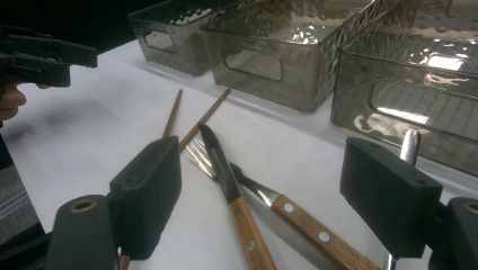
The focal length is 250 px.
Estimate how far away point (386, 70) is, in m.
0.18
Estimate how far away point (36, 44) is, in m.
0.27
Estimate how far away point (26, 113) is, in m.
0.35
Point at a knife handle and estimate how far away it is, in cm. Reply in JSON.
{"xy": [333, 246], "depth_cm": 14.2}
